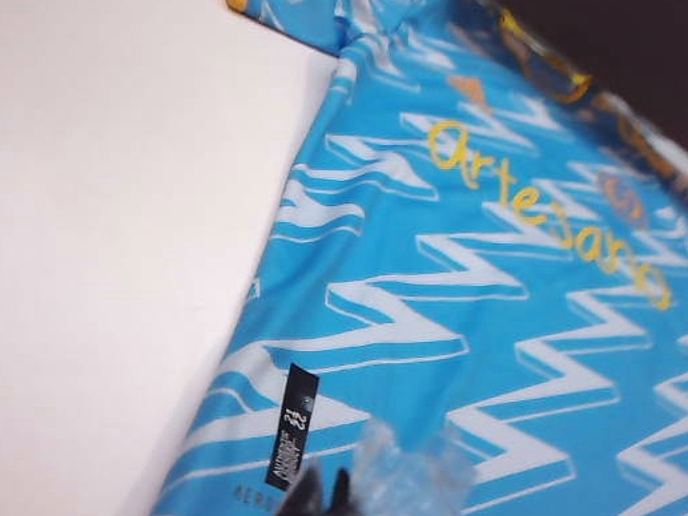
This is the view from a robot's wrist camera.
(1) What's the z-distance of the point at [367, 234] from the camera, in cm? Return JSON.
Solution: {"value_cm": 34.7}
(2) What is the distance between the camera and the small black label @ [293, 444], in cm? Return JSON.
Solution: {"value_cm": 25.1}
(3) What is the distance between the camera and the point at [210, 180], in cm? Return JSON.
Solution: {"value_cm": 31.2}
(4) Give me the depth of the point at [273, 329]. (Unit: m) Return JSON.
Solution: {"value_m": 0.271}
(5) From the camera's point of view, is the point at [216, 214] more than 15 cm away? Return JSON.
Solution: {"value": true}
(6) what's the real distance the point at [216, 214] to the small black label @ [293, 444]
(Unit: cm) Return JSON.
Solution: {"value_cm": 11.8}
